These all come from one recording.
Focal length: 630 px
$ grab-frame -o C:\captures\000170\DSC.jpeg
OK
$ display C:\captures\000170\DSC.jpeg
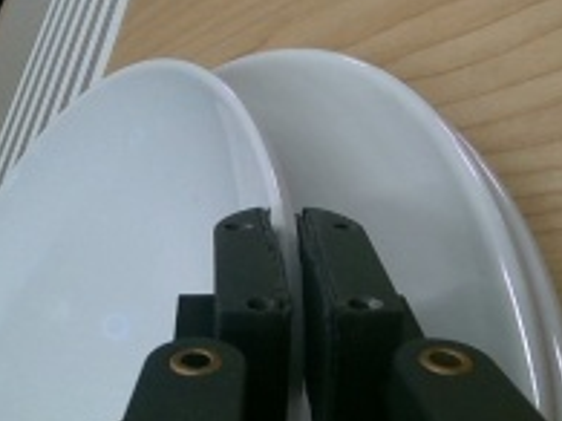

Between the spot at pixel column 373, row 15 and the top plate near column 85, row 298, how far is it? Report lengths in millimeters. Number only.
125
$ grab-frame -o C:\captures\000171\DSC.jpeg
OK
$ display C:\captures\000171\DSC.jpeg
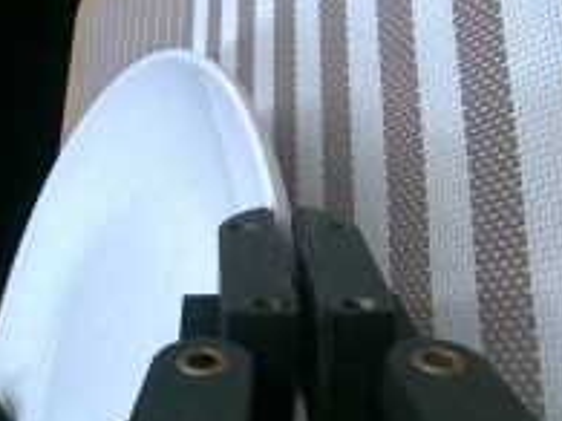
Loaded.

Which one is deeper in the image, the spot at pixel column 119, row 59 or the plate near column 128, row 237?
spot at pixel column 119, row 59
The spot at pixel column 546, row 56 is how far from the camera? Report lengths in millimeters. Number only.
123
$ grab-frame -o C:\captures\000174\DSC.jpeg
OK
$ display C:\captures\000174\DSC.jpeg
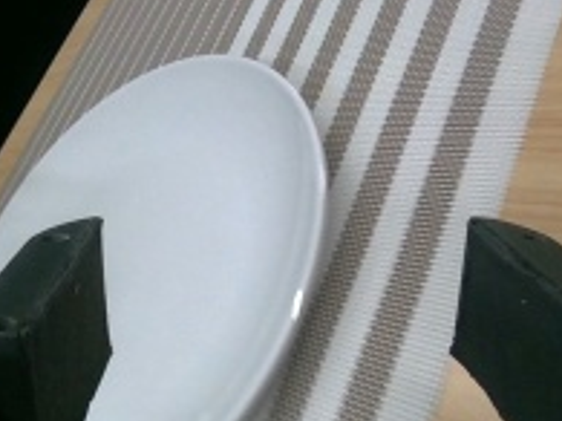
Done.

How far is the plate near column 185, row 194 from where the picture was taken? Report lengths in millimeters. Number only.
263
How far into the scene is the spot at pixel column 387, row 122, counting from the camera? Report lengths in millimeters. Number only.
218
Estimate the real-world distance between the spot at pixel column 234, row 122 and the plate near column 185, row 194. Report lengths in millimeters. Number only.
37
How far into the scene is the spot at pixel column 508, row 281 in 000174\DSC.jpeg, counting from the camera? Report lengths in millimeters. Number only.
91
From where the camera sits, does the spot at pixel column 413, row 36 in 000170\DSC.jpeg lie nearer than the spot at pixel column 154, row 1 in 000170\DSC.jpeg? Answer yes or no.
Yes.
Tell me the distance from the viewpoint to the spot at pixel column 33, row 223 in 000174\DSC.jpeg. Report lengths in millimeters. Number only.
304
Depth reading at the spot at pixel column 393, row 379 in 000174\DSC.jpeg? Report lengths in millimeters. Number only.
170
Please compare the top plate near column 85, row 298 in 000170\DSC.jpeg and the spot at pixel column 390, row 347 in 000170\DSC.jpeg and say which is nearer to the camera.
spot at pixel column 390, row 347 in 000170\DSC.jpeg
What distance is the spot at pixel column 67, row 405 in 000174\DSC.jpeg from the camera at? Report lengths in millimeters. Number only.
78
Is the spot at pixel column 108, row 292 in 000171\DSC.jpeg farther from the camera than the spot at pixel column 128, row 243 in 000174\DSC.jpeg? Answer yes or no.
No.
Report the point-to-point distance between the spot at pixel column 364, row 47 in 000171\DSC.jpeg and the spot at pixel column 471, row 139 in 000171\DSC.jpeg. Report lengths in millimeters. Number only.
47
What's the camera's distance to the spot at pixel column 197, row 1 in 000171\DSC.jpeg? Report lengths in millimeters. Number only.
260
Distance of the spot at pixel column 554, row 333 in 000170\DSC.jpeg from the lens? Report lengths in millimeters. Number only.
94
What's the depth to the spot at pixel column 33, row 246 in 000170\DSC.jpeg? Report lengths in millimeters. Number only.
208
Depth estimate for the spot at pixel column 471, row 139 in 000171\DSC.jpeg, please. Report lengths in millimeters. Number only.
133
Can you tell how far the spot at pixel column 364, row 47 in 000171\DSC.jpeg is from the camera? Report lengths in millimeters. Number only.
167
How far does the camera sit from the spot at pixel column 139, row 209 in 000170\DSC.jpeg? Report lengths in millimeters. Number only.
192
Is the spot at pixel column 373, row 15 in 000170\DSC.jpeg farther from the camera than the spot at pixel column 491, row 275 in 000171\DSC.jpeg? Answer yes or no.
Yes.
